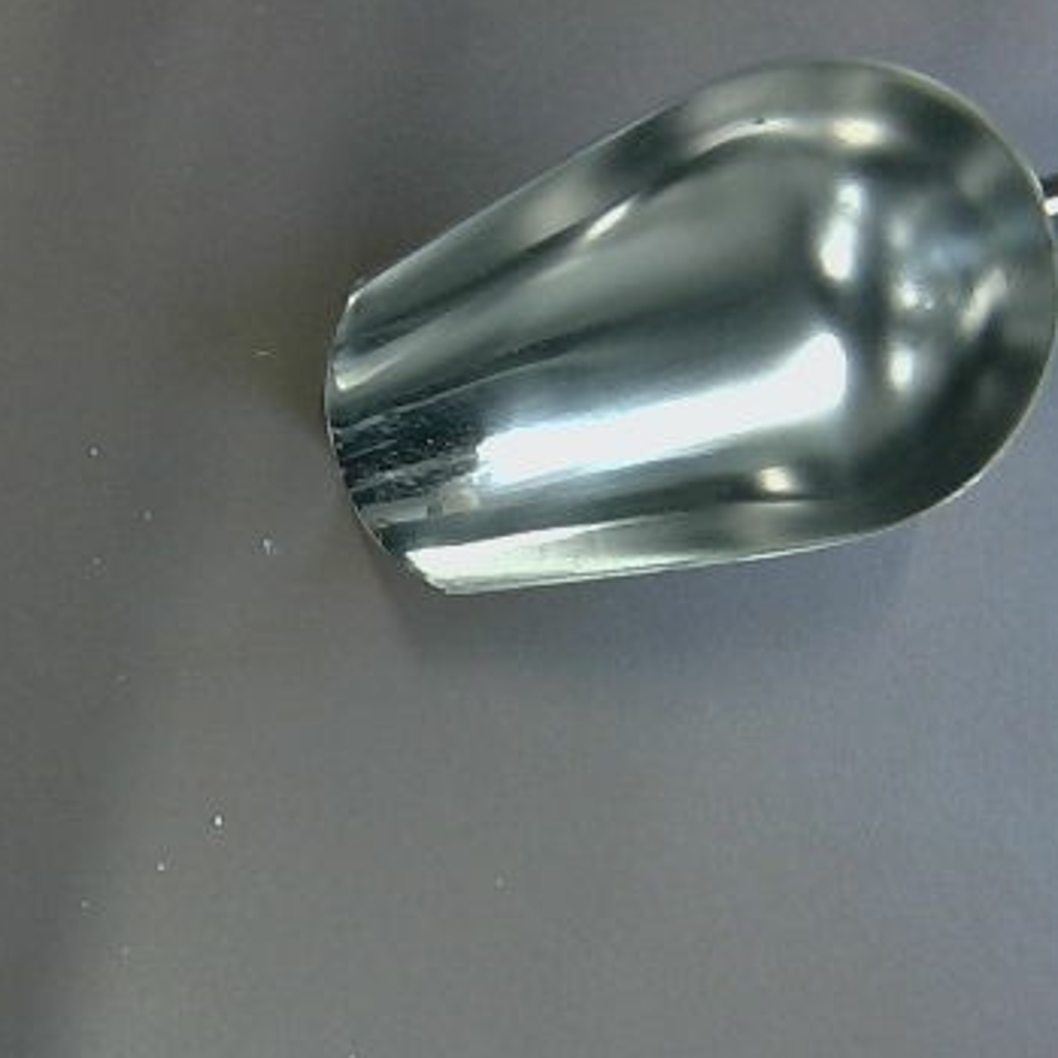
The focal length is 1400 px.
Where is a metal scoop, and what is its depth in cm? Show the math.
Pixel: (753, 331)
Endpoints: (746, 73), (896, 522)
Size in the image = sqrt((896 - 746)^2 + (522 - 73)^2) = 473 px
Physical size ≈ 9.7 cm
Depth = focal length * physical size / size in the image = 1400 * 9.7 / 473 = 28.7 cm
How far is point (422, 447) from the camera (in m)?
0.306
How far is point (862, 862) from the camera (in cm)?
32.4
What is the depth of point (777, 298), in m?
0.295
